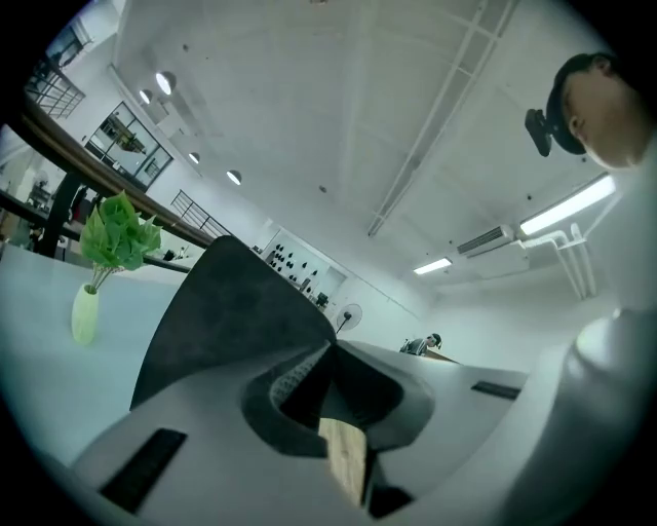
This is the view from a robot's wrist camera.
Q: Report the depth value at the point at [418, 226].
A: approximately 305.7 cm
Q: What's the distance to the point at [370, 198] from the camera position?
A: approximately 334.2 cm
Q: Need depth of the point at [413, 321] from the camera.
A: approximately 406.5 cm
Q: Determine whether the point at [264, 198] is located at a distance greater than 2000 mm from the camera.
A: yes
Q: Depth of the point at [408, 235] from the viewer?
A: approximately 351.4 cm
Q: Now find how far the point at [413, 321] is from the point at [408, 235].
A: approximately 248.9 cm
